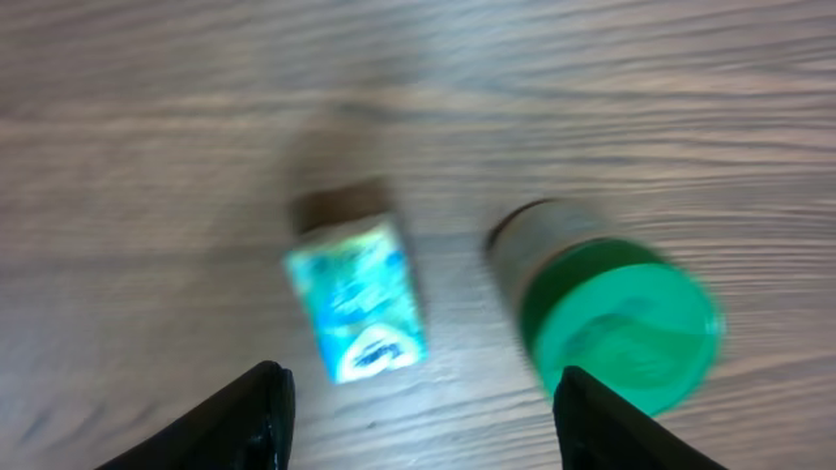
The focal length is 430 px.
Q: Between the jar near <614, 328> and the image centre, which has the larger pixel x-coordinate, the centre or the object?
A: the object
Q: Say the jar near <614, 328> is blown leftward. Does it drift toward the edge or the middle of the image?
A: the middle
